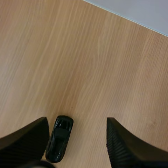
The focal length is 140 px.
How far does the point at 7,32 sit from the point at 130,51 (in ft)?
0.670

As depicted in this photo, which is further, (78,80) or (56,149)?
(78,80)

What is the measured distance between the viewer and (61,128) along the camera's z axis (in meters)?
0.203

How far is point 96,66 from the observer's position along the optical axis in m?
0.231

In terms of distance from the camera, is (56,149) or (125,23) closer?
(56,149)

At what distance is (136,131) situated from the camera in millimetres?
231

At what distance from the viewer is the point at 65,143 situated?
7.90 inches

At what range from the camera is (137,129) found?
23.2 cm

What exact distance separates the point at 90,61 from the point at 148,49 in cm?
11.0

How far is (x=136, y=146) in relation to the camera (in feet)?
0.226

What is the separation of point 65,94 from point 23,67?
0.259ft

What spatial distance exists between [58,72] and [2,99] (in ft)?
0.312

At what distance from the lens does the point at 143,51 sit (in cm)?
23.9

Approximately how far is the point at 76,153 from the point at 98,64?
0.151m

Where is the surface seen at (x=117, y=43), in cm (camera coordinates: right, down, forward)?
(6.0, -7.1, 23.6)

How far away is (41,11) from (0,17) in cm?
6.3

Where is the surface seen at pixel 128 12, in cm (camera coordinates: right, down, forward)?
(7.7, -12.5, 23.1)

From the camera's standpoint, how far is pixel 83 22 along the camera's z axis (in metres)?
0.232

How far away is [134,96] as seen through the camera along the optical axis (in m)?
0.234

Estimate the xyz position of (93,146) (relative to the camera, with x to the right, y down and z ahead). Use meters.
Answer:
(0.016, 0.105, 0.223)
